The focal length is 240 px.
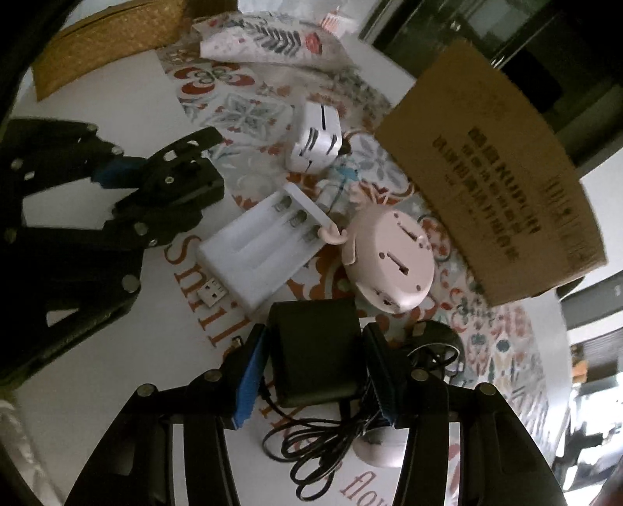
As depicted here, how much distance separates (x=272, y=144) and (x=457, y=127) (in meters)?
0.153

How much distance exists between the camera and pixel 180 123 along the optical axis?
14.9 cm

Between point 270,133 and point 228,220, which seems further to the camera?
point 270,133

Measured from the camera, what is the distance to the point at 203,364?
10.8 centimetres

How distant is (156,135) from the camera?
0.455 ft

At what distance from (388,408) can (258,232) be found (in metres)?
0.112

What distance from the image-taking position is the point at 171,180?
0.344 ft

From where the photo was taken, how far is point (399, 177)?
0.218 meters

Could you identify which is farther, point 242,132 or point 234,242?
point 242,132

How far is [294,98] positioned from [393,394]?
0.266m

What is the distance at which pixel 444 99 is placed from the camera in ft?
0.447

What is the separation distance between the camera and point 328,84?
24.7cm

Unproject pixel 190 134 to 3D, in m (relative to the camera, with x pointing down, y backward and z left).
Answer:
(-0.067, -0.096, 0.063)

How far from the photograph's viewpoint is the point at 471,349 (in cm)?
18.2

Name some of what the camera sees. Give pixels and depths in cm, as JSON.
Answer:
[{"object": "black power adapter", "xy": [315, 350], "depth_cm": 10.6}]

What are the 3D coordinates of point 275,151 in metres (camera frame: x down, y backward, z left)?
(-0.092, -0.172, 0.032)

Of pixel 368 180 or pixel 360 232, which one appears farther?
pixel 368 180

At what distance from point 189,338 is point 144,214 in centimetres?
6.7
